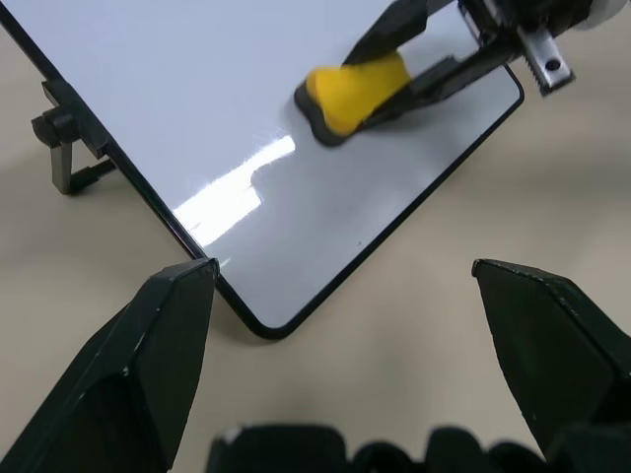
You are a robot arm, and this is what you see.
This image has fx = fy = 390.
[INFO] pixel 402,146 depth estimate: 8.9 in.
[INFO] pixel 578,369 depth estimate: 2.6 in.
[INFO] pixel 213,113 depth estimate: 7.2 in.
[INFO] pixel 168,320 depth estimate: 2.7 in.
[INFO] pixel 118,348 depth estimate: 2.4 in.
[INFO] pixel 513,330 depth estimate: 3.3 in.
